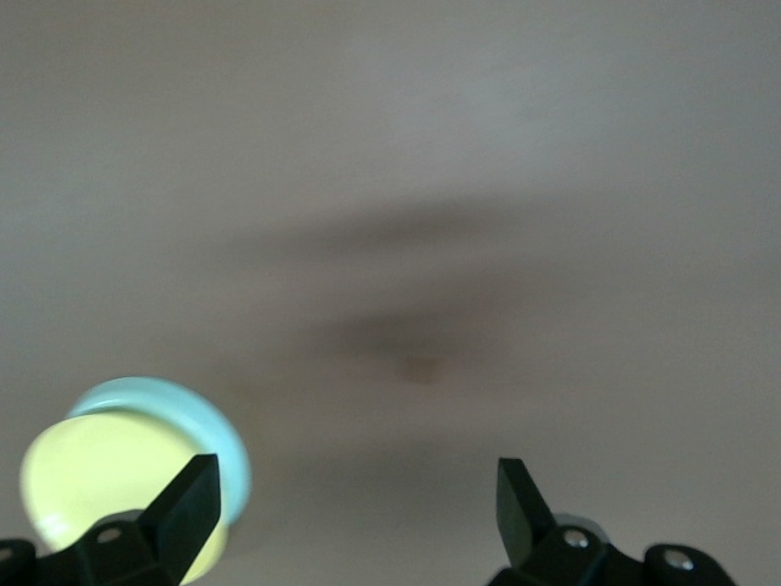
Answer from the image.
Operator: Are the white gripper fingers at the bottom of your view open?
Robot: They're apart, but they're black, not white.
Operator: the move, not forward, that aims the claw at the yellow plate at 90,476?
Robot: 0.249 m left and 0.125 m down in the gripper's frame.
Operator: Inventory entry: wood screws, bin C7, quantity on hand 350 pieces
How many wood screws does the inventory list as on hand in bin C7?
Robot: The inventory lists 350 pieces on hand.
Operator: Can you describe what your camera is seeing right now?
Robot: I see a plain, greyish surface with some blurry darker patches across the middle. A rounded pale yellow object with a light blue one behind it is at the lower left. Two black gripper fingers reach in from the bottom corners.
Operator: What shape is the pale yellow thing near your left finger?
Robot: Rounded, roughly circular.
